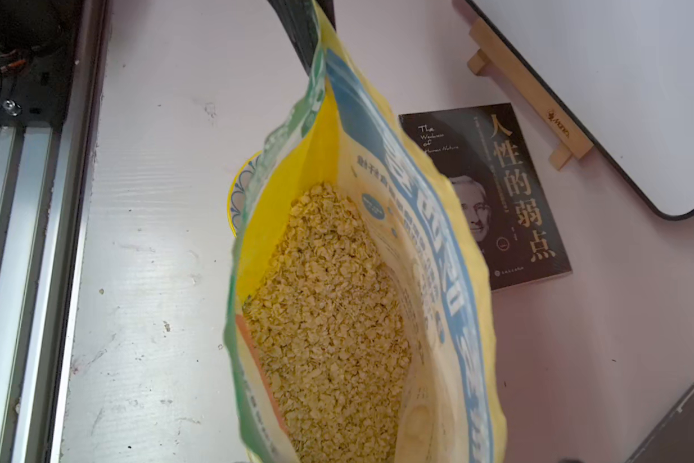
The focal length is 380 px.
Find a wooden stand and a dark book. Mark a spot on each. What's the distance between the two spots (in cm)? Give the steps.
Wooden stand: pixel (491, 54), depth ≈ 44.2 cm
Dark book: pixel (472, 143), depth ≈ 44.2 cm
Offset in the image plane ≈ 9.9 cm
Depth offset = 44.2 − 44.2 = 0.0 cm
Total distance = √(offset in the image plane² + depth offset²) = √(9.9² + 0.0²) = 9.9 cm
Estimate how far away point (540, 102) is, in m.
0.428
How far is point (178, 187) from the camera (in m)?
0.377
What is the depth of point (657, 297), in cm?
44.5
